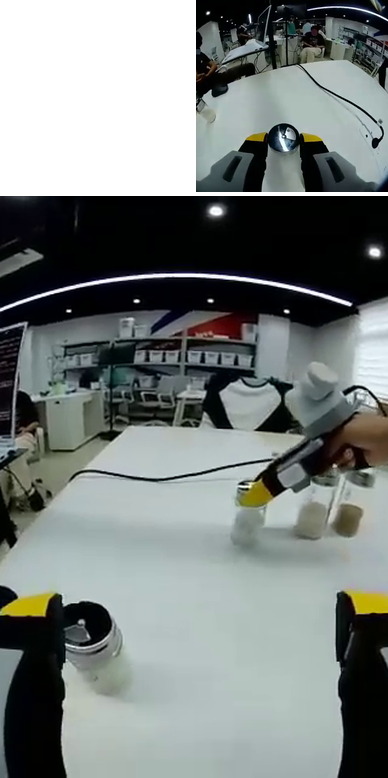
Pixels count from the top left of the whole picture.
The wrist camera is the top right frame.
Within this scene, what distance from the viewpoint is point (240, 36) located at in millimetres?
2129

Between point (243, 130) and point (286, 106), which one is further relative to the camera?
point (286, 106)

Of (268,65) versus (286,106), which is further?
(268,65)

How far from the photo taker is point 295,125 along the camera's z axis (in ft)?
0.685

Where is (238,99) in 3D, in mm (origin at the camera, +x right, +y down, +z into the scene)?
(-195, 11, 267)

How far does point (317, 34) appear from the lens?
4.945 feet

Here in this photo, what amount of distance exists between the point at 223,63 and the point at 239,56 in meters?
0.094

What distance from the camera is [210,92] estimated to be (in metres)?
0.288

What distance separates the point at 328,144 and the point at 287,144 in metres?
0.137

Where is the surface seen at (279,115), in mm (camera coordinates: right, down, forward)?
(-36, 55, 228)

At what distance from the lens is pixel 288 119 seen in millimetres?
221

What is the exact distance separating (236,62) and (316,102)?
11.348 ft

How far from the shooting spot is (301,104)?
0.261 metres

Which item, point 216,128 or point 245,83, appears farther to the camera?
point 245,83

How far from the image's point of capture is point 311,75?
0.385 meters

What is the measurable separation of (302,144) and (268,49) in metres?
0.449

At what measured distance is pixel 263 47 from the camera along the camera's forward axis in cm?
36.2
